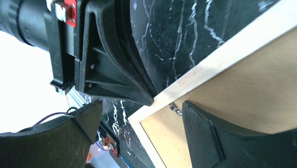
The off-center distance of the small metal clip at (x=175, y=107) from the gripper centerline is 38 mm to the right.
In the gripper's forward direction, the gap from the tips to the small metal clip at (x=175, y=107) measures 7 mm.
